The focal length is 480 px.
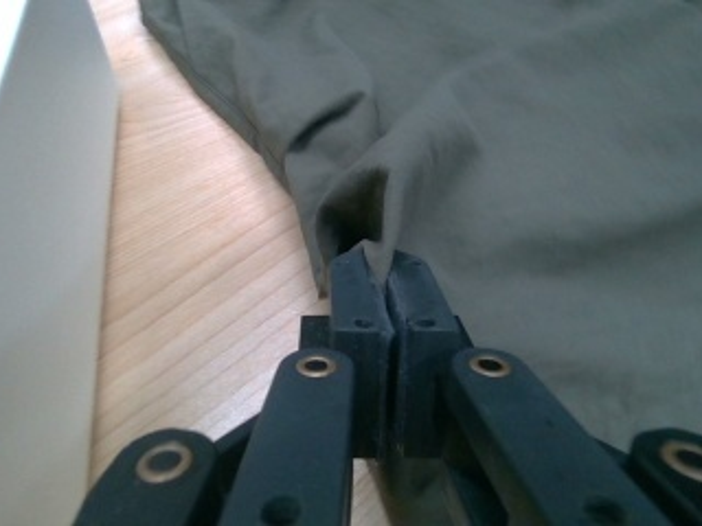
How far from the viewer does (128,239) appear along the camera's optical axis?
195 millimetres

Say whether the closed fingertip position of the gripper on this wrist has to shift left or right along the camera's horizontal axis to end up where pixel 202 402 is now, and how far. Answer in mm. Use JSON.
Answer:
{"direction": "left", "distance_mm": 54}

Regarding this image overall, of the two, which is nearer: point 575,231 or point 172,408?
point 172,408

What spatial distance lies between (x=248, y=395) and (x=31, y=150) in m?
0.099

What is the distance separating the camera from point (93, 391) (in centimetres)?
15.5

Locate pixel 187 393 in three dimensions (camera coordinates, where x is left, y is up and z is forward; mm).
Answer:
(56, -45, 160)

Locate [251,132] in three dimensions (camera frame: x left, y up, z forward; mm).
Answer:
(47, 62, 223)

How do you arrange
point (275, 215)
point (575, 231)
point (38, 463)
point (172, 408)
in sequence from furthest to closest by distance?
1. point (275, 215)
2. point (575, 231)
3. point (172, 408)
4. point (38, 463)

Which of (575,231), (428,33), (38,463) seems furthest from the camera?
(428,33)

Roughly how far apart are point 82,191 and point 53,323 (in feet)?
0.209

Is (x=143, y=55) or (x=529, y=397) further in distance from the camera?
(x=143, y=55)

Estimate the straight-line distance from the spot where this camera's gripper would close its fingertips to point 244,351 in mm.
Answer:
73

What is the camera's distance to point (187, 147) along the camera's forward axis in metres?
0.227

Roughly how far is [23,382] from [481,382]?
0.302 ft

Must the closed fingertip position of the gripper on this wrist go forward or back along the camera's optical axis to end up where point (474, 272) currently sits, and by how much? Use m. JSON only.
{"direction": "forward", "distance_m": 0.060}

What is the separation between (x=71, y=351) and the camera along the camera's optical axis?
0.469 feet

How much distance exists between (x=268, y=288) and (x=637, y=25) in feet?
0.755

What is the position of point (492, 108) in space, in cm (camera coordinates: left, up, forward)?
(-6.2, 6.9, 21.4)

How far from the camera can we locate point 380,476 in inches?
5.63

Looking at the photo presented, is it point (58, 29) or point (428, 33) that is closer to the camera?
point (58, 29)

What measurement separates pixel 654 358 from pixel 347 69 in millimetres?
171

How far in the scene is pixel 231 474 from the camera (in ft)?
0.202

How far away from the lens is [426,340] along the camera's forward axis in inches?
3.10

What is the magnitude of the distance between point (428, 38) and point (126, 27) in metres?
0.186

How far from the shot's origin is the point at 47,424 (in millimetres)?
107

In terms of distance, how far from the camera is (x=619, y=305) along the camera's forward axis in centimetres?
17.2

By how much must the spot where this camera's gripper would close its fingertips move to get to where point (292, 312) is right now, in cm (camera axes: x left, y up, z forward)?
(2.5, -1.1, 6.4)
